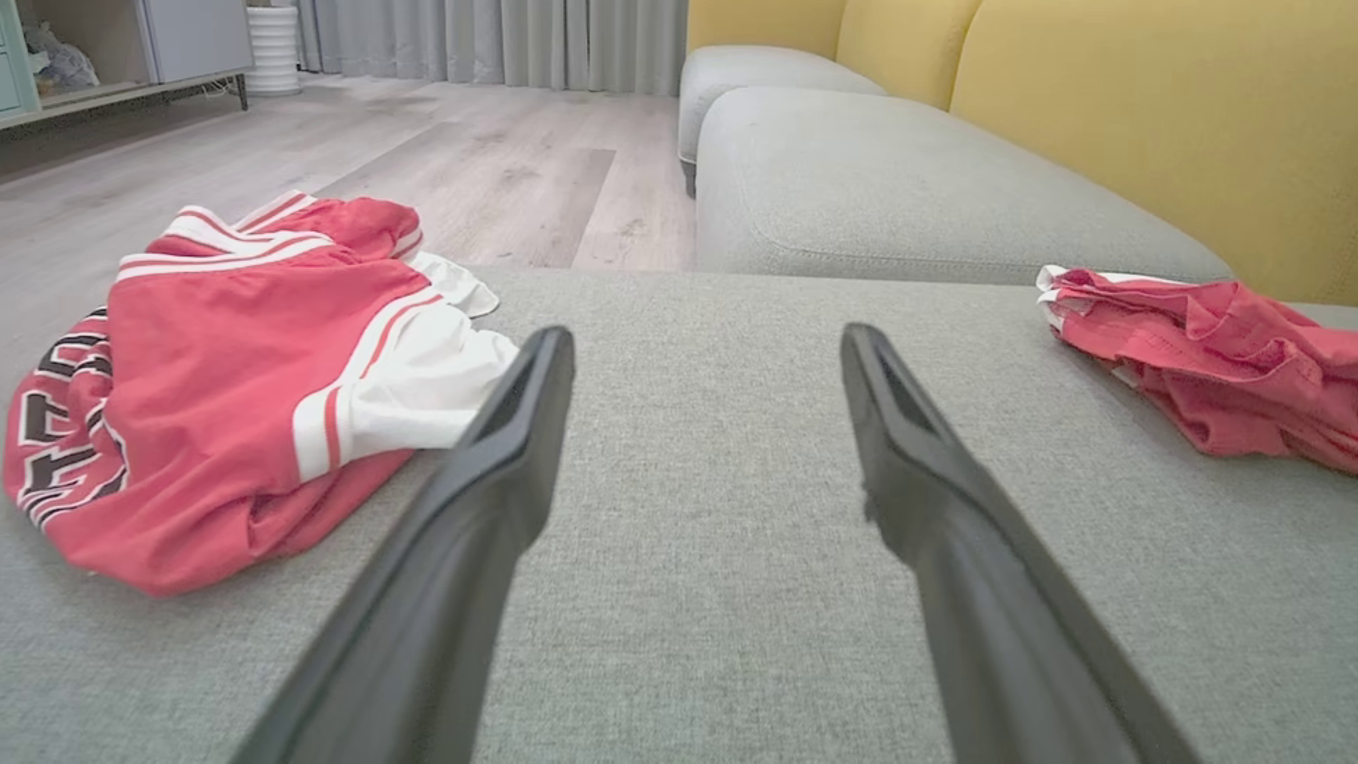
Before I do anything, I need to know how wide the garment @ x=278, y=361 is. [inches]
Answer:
8.8 inches
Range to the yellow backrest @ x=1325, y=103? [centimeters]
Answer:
68.7 centimeters
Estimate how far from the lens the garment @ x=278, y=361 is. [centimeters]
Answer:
28.6 centimeters
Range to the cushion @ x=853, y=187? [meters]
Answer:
0.795 meters
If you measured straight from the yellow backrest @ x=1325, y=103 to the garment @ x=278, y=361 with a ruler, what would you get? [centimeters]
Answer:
94.9 centimeters
